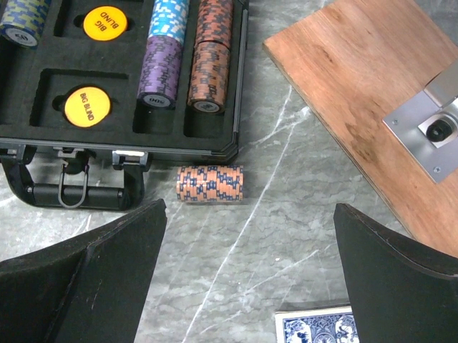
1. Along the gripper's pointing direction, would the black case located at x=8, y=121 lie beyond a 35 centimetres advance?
No
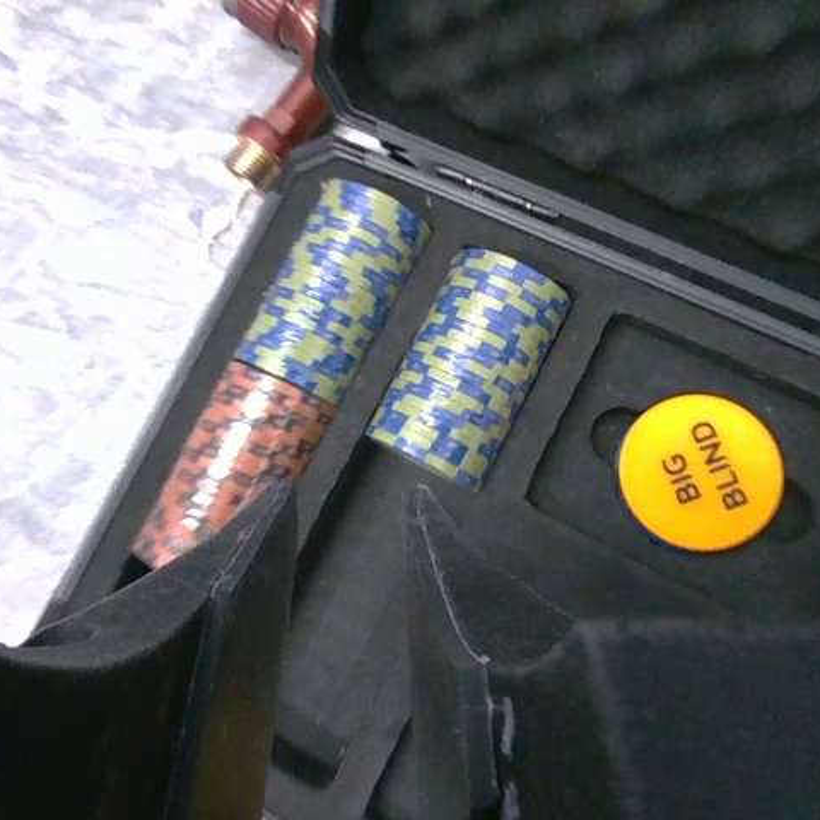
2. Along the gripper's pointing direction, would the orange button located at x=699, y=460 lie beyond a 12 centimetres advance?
No
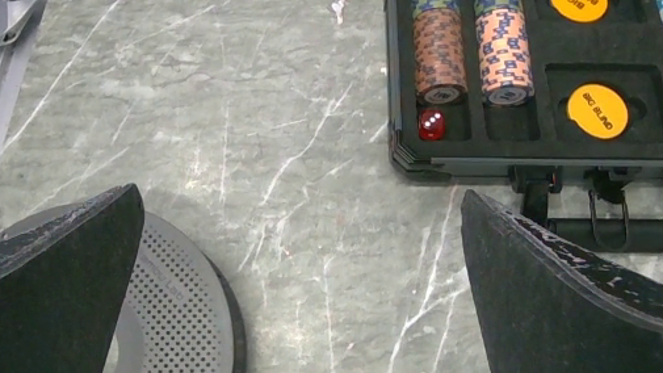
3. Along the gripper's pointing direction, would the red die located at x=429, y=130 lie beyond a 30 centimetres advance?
No
